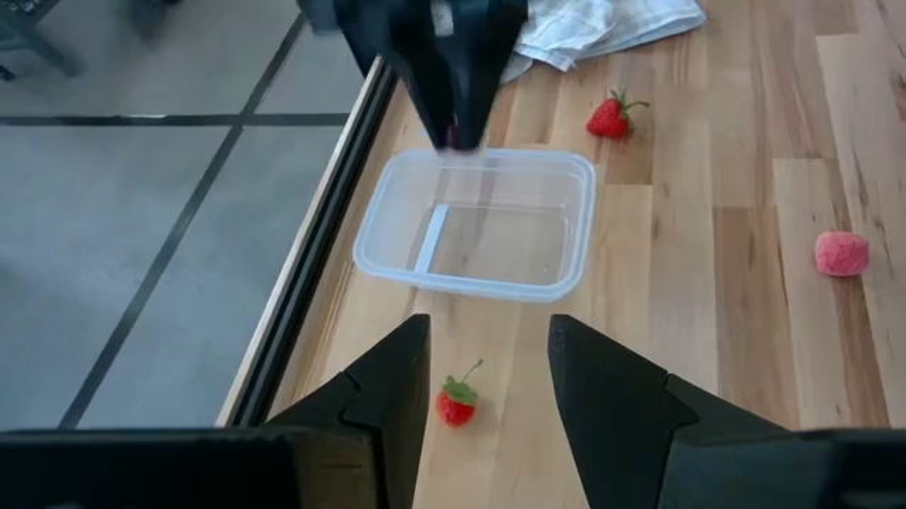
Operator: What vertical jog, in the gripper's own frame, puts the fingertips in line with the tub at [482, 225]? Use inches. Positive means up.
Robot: -2.1
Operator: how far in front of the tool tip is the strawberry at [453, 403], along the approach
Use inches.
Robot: 6.5
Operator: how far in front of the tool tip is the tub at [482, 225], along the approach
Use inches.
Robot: 11.3
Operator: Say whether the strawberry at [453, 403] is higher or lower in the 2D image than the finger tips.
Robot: lower
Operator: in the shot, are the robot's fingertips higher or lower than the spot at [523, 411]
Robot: higher
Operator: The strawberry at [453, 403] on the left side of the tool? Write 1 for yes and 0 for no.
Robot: 1
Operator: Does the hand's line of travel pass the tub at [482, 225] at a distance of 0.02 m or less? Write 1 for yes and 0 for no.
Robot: 0
